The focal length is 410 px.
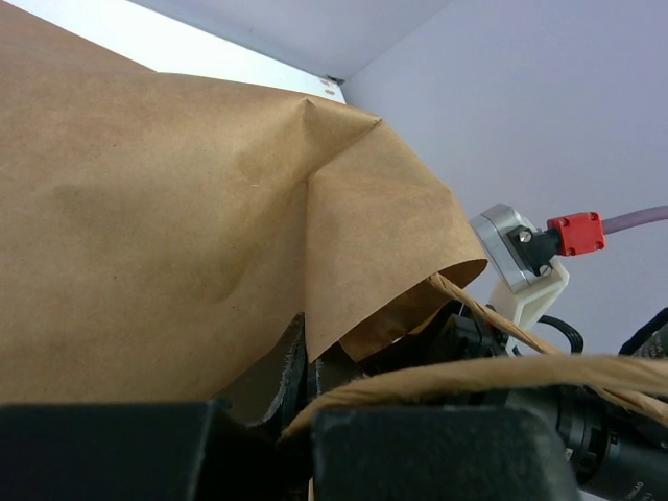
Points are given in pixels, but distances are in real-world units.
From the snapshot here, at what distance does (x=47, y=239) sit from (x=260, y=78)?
1.658ft

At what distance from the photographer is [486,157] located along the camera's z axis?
691 millimetres

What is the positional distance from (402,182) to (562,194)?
59.1cm

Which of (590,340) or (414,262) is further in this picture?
(590,340)

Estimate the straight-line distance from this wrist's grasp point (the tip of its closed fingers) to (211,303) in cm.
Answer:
4.3

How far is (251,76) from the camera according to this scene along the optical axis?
0.559 metres

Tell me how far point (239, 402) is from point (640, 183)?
689mm

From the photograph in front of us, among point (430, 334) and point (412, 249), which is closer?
point (412, 249)

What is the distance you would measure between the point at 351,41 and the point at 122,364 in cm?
69.8

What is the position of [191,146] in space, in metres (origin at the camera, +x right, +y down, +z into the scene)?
(-0.054, -0.039, 0.147)

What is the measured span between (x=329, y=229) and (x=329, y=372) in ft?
0.179

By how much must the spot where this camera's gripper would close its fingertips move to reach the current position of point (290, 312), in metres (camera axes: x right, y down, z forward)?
(-0.011, -0.002, 0.007)

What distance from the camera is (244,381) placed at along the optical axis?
3.46 inches

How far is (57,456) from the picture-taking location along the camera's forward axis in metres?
0.031

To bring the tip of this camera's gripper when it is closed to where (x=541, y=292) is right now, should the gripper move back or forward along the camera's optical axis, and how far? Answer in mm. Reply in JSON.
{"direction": "forward", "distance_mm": 52}

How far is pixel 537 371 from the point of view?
0.072 meters

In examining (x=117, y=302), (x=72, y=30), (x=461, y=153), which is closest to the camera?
(x=117, y=302)

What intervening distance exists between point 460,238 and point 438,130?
658mm

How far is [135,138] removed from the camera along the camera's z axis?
14.3 cm

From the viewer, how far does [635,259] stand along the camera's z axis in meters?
0.591

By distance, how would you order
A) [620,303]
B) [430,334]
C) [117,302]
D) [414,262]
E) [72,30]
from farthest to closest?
1. [620,303]
2. [72,30]
3. [430,334]
4. [117,302]
5. [414,262]

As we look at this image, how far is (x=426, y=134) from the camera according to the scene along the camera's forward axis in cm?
74.5

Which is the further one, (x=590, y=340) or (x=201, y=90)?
(x=590, y=340)

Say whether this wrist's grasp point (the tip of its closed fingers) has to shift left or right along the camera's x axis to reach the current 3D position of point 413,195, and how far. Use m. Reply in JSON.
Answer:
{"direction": "right", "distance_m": 0.033}

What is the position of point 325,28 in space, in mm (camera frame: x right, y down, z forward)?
(-24, -358, 642)

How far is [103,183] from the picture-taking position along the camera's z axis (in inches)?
5.45

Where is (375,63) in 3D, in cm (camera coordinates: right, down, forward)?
(6.7, -37.0, 78.6)
